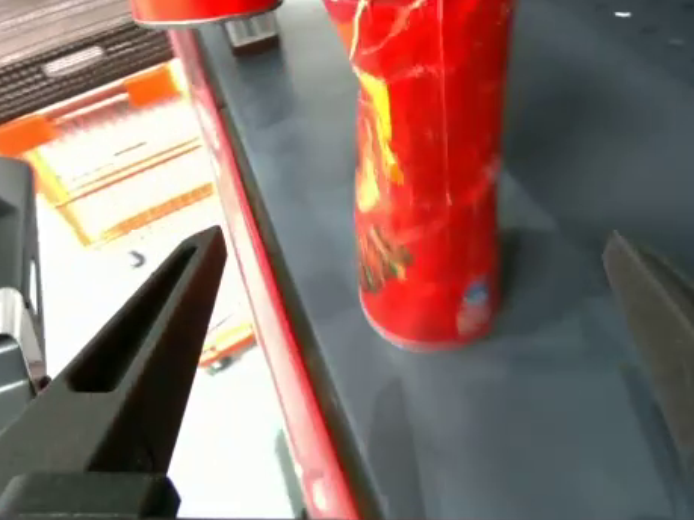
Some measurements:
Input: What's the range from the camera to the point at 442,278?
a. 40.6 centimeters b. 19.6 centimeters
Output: b
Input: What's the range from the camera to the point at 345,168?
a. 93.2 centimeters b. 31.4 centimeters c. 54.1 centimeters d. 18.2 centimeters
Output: b
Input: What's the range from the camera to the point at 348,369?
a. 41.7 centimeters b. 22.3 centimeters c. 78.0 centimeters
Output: b
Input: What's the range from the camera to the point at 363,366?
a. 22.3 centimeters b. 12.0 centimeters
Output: a
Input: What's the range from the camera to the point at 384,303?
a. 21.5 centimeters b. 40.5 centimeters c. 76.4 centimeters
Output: a
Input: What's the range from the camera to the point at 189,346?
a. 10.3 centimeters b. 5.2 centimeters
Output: a
